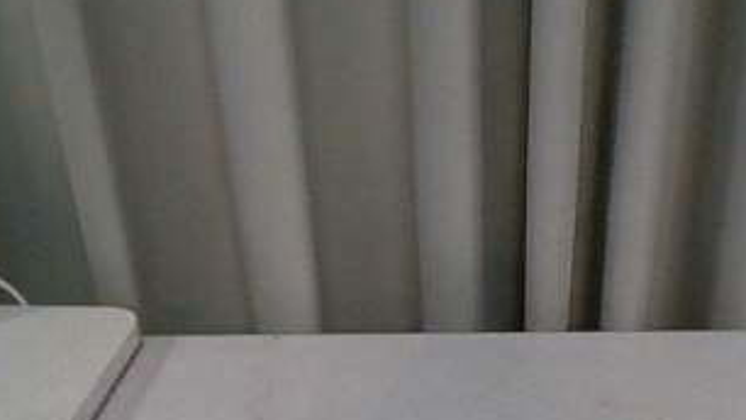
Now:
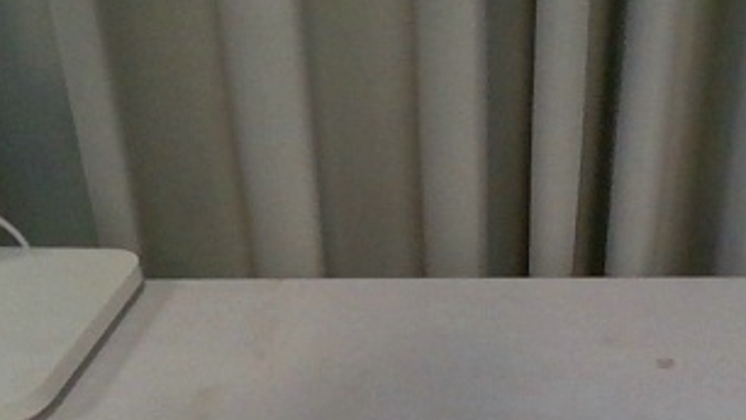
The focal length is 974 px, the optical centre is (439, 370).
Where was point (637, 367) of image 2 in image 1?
out of view
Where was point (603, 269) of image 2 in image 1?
[599, 319]
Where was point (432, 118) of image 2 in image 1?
[427, 174]
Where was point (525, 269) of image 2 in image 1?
[521, 317]
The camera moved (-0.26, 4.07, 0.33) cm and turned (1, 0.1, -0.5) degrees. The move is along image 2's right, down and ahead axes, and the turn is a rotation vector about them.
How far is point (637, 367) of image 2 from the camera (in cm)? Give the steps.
In image 1: out of view, so can't triangulate
Depth ≈ 47.2 cm
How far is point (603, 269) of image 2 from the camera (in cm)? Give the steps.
In image 1: (599, 319)
Lens distortion: small
With the camera's turn undone = (599, 319) rotated by (-1, -0.1, 0.5) degrees = (597, 337)
Shift in y = 337 - 269 = 68 px
Pixels from centre = 337 - 370 = -33 px
Depth = (focal length · move down - pixels from centre · move ahead) / shift = (974 · 4.07 - (-33) · 0.33) / 68 = (3964.18 - (-10.89)) / 68 = 3975.07 / 68 = 58.5 cm
